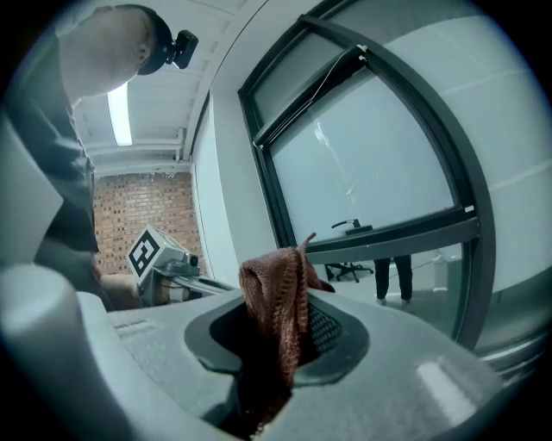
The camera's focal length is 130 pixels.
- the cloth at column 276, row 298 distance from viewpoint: 7.6 centimetres
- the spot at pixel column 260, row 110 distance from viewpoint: 103.3 centimetres
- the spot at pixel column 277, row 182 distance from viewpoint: 88.3 centimetres
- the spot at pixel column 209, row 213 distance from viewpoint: 101.1 centimetres
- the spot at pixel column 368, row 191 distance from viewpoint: 49.2 centimetres
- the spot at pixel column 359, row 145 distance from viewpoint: 49.0 centimetres
